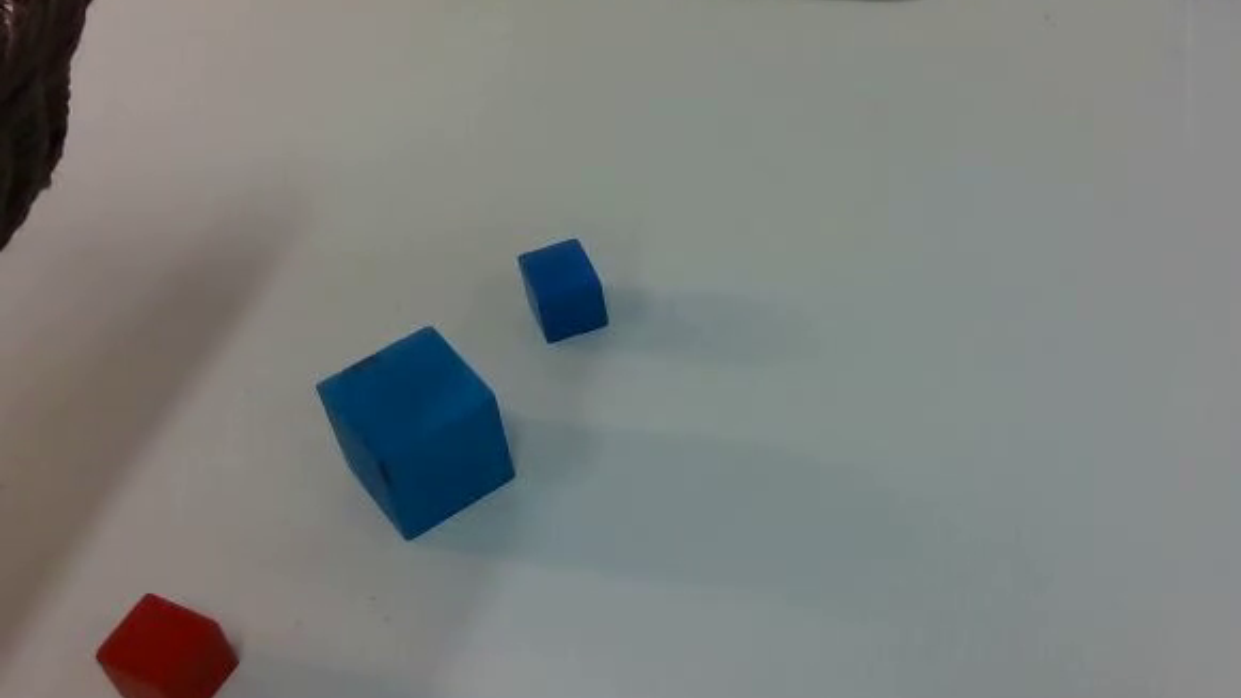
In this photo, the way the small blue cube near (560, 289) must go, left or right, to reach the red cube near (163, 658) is left.
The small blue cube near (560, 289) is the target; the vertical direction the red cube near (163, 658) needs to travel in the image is up.
